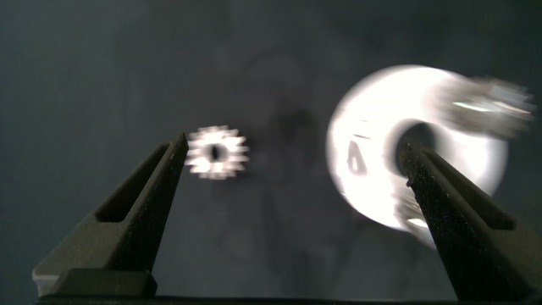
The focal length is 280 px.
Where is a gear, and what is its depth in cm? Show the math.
Position in the image: (215, 157)
Opposite edges: (216, 126), (216, 179)
Size in pixels = 179 − 126 = 53 px
True size ≈ 4.5 cm
Distance from the camera = focal length × true size ÷ size in pixels = 280 × 4.5 ÷ 53 = 23.8 cm
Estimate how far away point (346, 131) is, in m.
0.229
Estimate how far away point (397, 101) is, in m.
0.225
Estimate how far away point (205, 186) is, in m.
0.241
